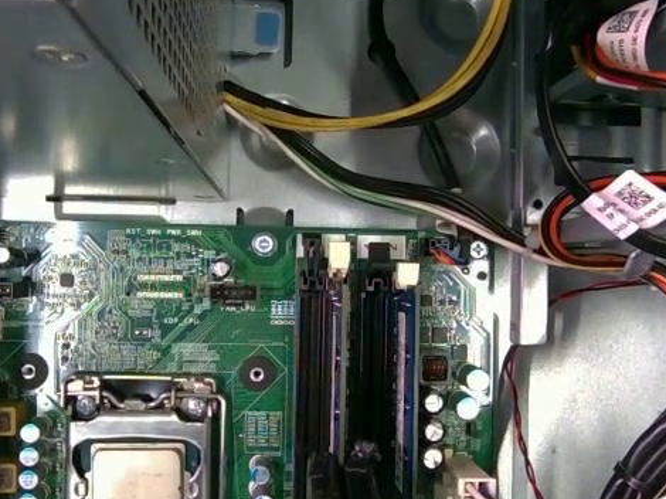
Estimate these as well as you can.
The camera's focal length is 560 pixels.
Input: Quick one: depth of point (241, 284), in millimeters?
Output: About 186mm from the camera.
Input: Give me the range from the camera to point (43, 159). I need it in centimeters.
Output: Estimated at 12.2cm.
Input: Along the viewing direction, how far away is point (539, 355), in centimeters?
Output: Close to 21.2cm.
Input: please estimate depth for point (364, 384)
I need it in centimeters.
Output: Close to 18.1cm.
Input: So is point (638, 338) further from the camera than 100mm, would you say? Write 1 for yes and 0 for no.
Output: 1
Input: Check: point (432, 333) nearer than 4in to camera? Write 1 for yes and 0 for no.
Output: 0
